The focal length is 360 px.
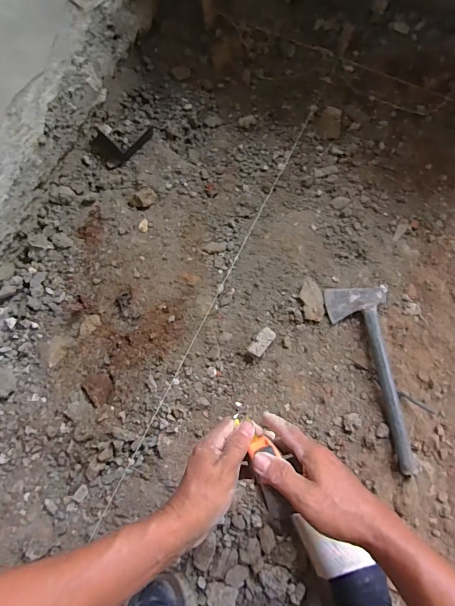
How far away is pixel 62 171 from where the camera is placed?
64.2 centimetres

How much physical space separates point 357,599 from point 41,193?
732 mm

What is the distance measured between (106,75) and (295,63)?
0.361m

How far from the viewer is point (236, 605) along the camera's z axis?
52.3cm

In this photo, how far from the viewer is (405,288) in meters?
0.599

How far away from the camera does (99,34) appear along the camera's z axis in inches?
22.47

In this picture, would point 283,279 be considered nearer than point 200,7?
Yes

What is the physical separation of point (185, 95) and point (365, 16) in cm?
37.2

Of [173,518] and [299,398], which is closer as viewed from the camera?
[173,518]

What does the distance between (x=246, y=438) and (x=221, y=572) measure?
273 mm

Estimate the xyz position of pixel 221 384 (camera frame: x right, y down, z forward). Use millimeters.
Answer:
(-8, 130, 591)

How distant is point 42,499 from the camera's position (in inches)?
23.10

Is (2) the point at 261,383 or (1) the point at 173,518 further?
(2) the point at 261,383

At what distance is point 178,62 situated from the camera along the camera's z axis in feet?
2.260

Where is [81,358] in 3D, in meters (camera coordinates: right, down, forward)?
(-0.233, 0.088, 0.610)

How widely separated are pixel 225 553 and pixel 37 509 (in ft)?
0.940

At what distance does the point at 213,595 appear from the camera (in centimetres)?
52.2

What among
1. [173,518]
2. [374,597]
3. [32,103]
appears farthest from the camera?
[32,103]

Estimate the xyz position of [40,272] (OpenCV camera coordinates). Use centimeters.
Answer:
(-31.3, -5.4, 63.2)

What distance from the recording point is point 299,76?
2.249 ft

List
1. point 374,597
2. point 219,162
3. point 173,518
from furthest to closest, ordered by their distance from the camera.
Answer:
point 219,162
point 374,597
point 173,518

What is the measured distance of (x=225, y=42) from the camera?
69.8cm

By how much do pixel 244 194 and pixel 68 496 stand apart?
21.97 inches
